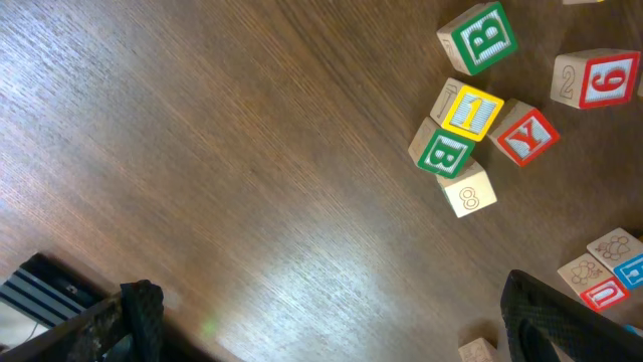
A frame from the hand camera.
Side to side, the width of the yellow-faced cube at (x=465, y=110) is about four centimetres.
